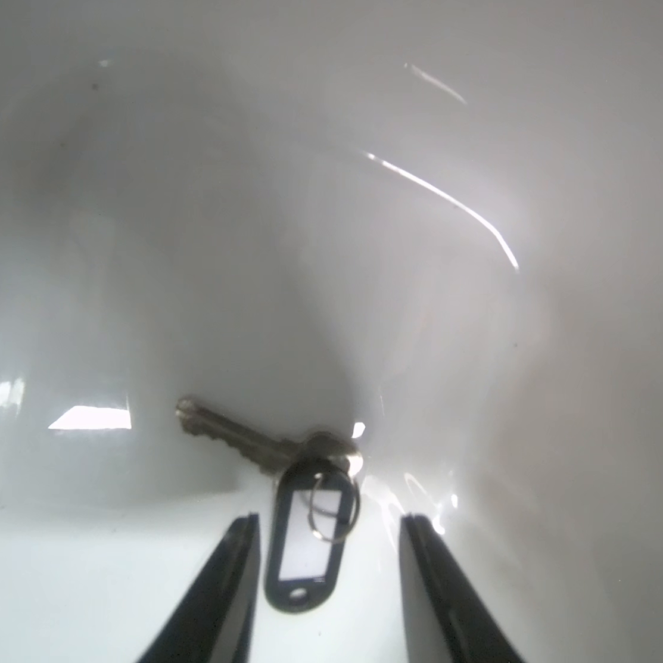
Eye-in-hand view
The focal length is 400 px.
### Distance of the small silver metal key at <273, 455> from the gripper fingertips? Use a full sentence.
The gap between the jaw tips and the small silver metal key at <273, 455> is about 27mm.

